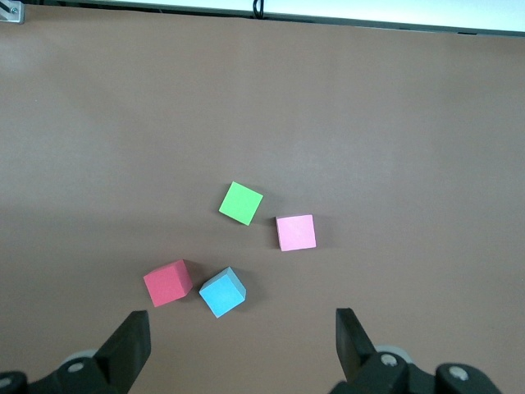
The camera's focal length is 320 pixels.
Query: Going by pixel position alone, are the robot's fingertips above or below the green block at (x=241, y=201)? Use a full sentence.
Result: In the photo, the robot's fingertips are below the green block at (x=241, y=201).
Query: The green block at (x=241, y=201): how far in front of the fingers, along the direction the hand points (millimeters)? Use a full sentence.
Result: Looking down the gripper's axis, the fingertips are behind the green block at (x=241, y=201) by 404 millimeters.
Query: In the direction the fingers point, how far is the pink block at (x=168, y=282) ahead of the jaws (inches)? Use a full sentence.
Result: The pink block at (x=168, y=282) lies ahead of the gripper tips, along the gripper axis, by 15 inches.
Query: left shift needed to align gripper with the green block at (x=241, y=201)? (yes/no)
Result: yes
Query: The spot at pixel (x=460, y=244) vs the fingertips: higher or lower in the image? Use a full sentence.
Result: The spot at pixel (x=460, y=244) is higher in the image.
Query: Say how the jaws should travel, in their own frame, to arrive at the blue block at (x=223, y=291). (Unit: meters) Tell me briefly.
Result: Move 0.06 meters left, 0.15 meters down and 0.39 meters forward.
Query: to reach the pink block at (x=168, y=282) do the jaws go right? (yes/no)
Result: no
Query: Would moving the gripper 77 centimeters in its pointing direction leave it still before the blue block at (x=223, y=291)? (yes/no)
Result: no
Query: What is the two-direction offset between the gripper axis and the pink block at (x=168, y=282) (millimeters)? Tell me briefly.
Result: Move 157 millimeters left and 137 millimeters down.
